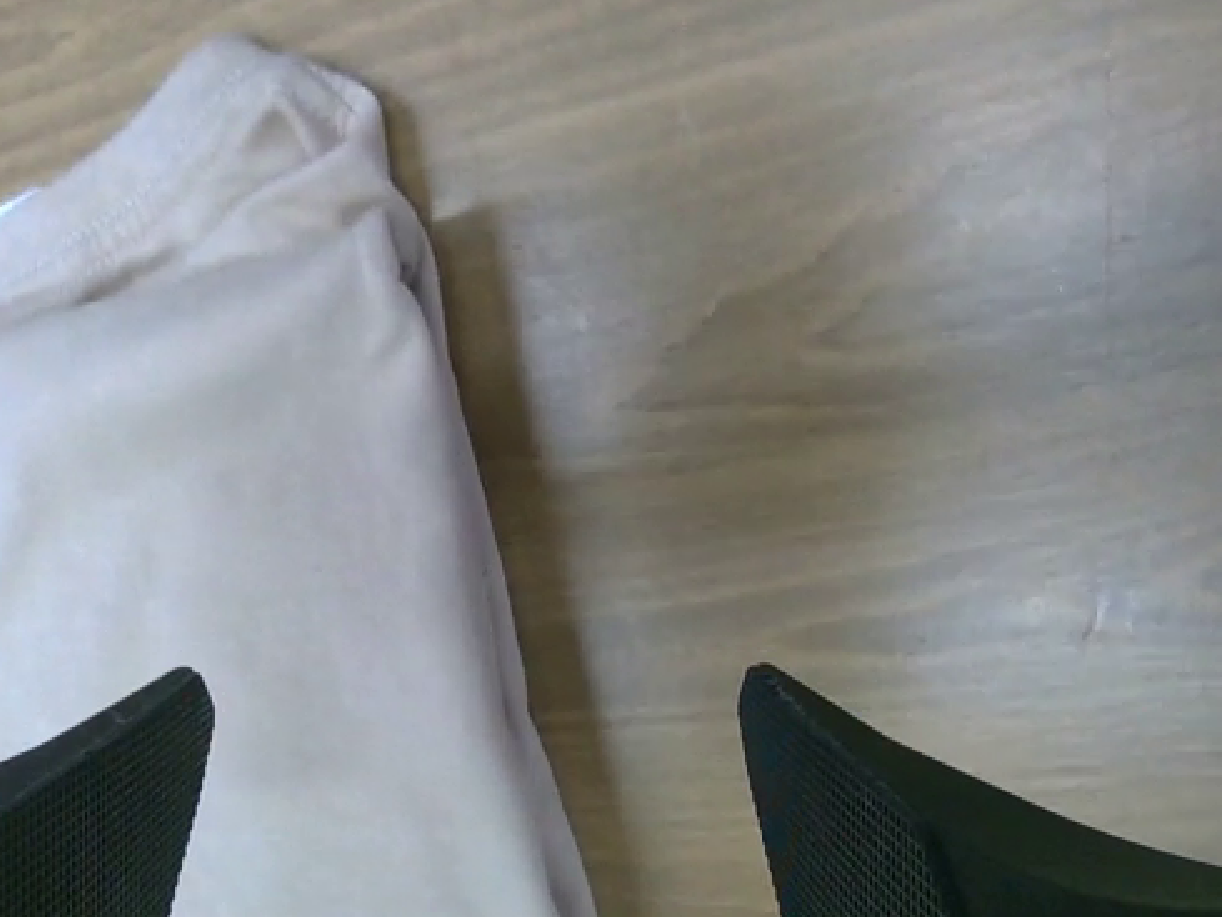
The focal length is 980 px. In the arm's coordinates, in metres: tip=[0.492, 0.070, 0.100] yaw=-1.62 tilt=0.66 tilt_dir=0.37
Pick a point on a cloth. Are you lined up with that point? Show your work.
Cloth: pixel (138, 433)
Spot straight below the gripper: (589, 547)
Gap right in the picture ≈ -0.092 m
Gap up in the picture ≈ 0.029 m
Picture right, in the arm's axes = (cos(yaw), sin(yaw)) = (cos(-1.62), sin(-1.62)) = (-0.049, -0.999)
Picture up, in the arm's axes = (-sin(yaw), cos(yaw)) = (0.999, -0.049)
Move = gap right × picture right + gap up × picture up = -0.092 × (-0.049, -0.999) + 0.029 × (0.999, -0.049) = (0.033, 0.090) m
Goal = tip + move = (0.492, 0.070) + (0.033, 0.090) = (0.525, 0.160) m
Length of the move = √(0.033² + 0.090²) = 0.096 m
Lined up (within 0.02 m)? 0.096 ≥ 0.02, so no
